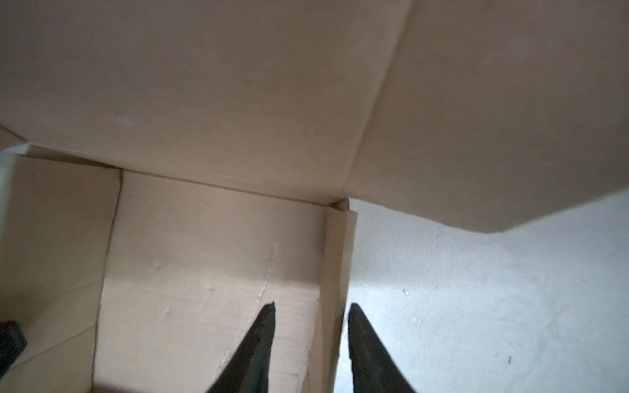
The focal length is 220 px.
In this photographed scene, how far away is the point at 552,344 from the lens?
140 mm

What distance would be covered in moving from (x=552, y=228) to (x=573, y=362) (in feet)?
0.260

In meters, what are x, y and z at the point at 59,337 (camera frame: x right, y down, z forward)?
(-0.143, 0.077, 0.126)

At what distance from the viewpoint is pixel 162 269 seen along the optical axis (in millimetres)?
147

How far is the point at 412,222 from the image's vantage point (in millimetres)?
143

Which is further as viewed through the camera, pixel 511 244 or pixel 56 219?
pixel 511 244

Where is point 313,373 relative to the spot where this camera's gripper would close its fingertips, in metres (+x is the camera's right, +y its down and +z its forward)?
(0.002, 0.049, 0.037)

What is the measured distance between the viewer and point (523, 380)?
0.140 m

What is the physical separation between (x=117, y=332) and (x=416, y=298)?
0.651 feet

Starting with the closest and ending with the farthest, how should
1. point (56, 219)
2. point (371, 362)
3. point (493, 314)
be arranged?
point (371, 362) → point (56, 219) → point (493, 314)

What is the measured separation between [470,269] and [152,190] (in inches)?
8.42

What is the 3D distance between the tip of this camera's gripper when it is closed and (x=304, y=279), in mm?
49

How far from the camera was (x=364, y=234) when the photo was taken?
144 millimetres

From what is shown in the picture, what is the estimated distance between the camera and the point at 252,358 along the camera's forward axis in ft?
0.215

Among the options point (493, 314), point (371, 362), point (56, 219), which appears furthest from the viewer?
point (493, 314)

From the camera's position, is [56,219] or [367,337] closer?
[367,337]

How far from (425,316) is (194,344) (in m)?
0.152

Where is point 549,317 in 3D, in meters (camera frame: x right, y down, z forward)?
(0.151, 0.073, 0.140)

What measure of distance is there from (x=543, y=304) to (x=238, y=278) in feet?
0.643

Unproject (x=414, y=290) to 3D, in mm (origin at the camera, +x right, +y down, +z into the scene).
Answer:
(67, 58, 142)

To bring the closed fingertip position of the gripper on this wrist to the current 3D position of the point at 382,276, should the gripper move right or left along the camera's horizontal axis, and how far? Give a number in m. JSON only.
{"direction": "right", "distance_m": 0.047}

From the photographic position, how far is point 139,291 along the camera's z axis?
0.483 feet

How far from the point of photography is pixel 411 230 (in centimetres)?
14.3

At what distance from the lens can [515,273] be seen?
141mm

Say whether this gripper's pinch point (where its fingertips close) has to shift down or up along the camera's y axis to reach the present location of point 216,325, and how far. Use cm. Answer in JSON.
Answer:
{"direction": "down", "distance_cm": 3.0}

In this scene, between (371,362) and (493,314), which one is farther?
(493,314)

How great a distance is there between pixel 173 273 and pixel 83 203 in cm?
6.4
